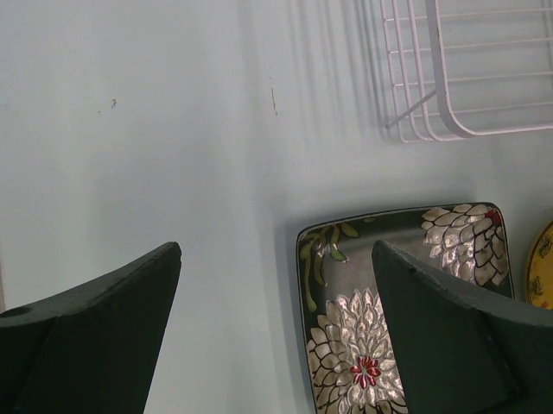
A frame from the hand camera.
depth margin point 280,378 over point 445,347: 22cm
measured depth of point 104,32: 29cm
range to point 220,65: 30cm
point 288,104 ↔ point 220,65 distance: 7cm
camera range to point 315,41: 31cm
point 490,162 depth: 33cm
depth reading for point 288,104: 31cm
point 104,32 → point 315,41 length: 19cm
